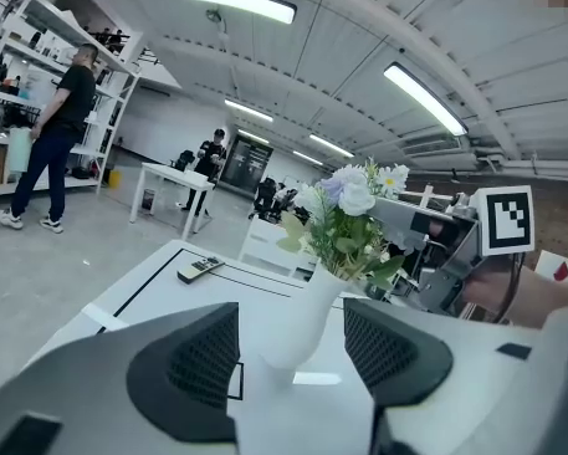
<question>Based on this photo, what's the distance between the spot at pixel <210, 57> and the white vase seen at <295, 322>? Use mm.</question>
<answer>3976 mm</answer>
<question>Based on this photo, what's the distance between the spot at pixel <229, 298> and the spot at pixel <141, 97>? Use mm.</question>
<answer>6572 mm</answer>
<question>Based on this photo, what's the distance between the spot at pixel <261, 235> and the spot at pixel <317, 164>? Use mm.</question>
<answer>4050 mm</answer>
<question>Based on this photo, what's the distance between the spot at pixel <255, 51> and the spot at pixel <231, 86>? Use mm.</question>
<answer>1689 mm</answer>
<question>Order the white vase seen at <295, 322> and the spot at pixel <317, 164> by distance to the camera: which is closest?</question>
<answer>The white vase seen at <295, 322></answer>
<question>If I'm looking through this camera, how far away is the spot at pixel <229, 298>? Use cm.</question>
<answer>43.9 cm</answer>
